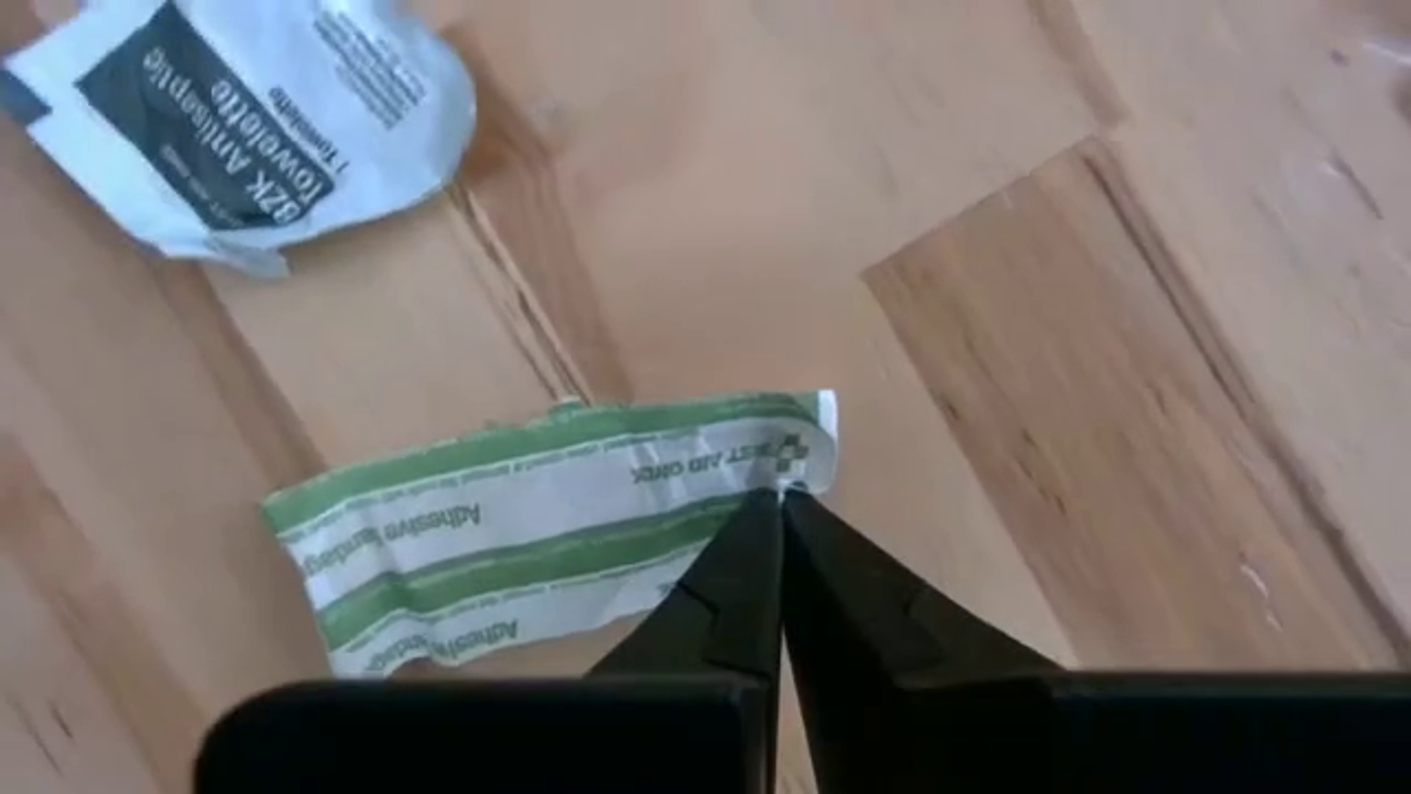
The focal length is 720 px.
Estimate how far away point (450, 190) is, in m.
0.104
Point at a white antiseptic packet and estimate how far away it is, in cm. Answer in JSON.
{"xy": [252, 122], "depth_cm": 10.3}
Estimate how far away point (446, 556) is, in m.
0.108
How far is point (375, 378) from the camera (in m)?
0.108
